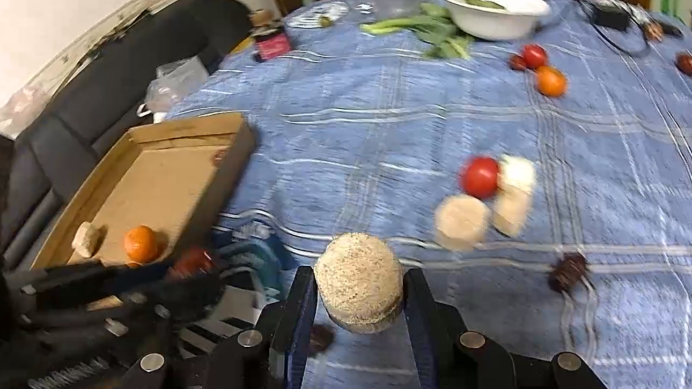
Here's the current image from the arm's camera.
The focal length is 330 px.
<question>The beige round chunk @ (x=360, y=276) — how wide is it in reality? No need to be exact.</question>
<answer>3 centimeters</answer>
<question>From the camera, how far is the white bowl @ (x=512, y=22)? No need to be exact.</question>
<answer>33 centimeters</answer>
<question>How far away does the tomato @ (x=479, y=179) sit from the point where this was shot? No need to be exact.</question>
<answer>21 centimeters</answer>
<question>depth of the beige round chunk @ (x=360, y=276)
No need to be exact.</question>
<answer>10 centimeters</answer>
